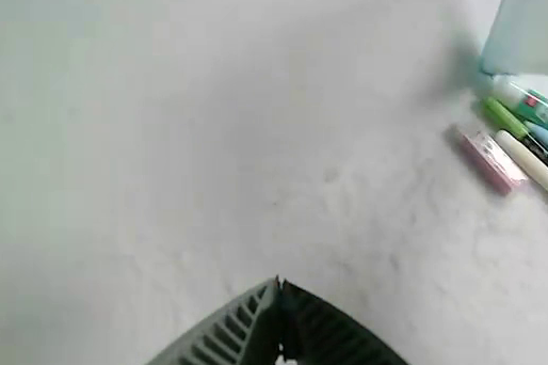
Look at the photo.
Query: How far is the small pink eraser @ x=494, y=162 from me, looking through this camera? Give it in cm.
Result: Its depth is about 34.4 centimeters.
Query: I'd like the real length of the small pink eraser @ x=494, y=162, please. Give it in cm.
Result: It's about 6.0 centimeters long.
